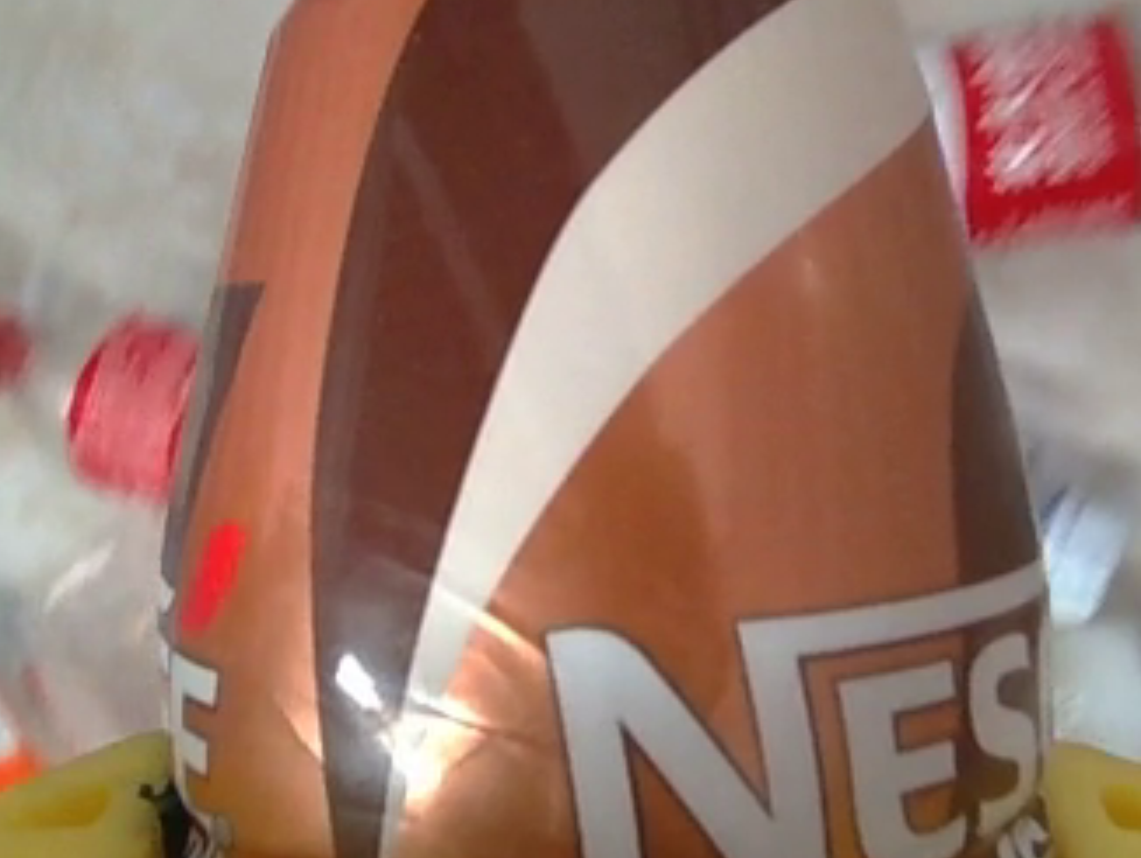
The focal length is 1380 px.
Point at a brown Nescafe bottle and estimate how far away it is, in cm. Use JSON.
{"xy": [607, 621], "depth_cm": 6.2}
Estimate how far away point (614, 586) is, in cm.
6.2
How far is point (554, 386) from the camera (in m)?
0.06
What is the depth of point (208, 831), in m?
0.07
